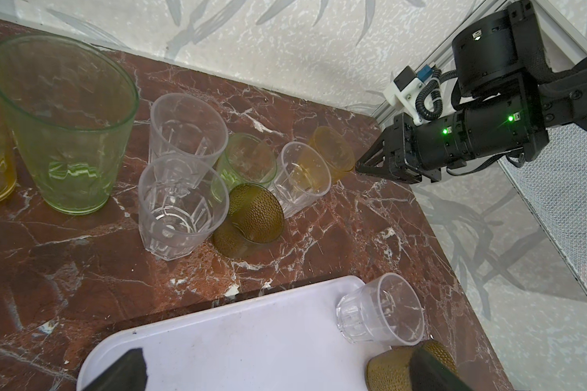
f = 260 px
Question: In image coordinates, must the tray located at (256, 370) move up or down to reach the marble located at (28, 281)?
a. down
b. up
Answer: b

Question: Is the marble located at (28, 281) to the right of the fingers?
a. No
b. Yes
Answer: a

Question: Toward the marble located at (28, 281): must the tray located at (256, 370) shift left or right in the frame?
a. right
b. left
Answer: b

Question: So if the arm pushes the gripper 0.2m forward, do the fingertips end up past the marble located at (28, 281) or not?
a. Yes
b. No
Answer: a

